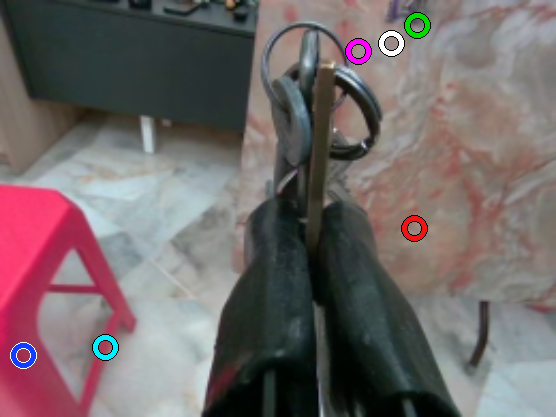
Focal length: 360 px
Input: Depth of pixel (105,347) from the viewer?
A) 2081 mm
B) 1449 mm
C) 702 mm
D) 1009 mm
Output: C
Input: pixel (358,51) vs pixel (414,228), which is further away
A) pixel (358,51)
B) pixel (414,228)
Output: B
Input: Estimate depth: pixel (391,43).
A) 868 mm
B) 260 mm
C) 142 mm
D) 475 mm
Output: D
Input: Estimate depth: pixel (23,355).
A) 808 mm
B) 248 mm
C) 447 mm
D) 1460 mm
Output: C
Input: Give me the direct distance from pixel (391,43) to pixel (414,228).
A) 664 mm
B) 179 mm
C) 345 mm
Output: C
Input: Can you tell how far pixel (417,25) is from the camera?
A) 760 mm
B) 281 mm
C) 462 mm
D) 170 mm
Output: C
